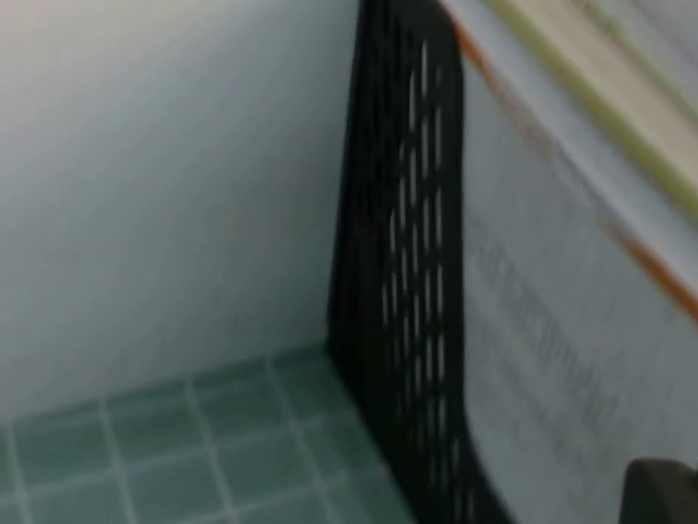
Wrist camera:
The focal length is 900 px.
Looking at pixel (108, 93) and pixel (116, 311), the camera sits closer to pixel (108, 93).
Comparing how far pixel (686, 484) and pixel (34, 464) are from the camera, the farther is pixel (34, 464).
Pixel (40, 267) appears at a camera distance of 415 millimeters.
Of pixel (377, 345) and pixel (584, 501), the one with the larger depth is pixel (377, 345).
